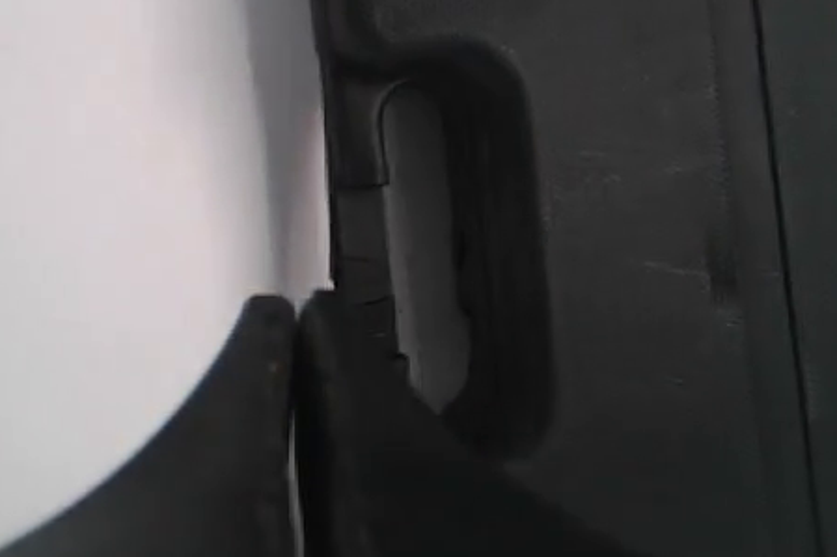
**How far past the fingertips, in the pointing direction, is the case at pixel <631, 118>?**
13.8 cm along the approach axis.

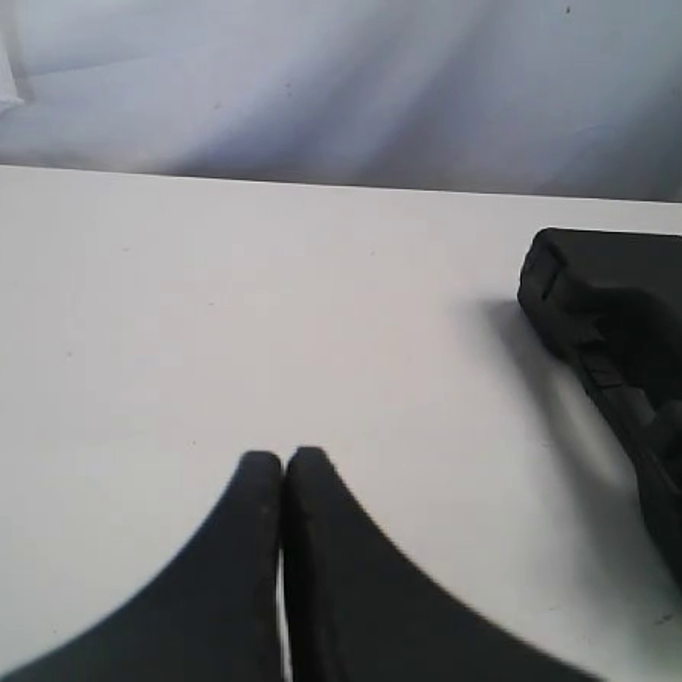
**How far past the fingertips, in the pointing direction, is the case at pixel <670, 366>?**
26.6 cm along the approach axis.

